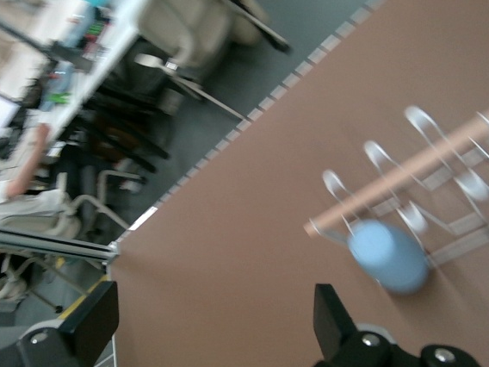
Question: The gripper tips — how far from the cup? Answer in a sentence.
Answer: The gap from the gripper tips to the cup is around 11.3 inches.

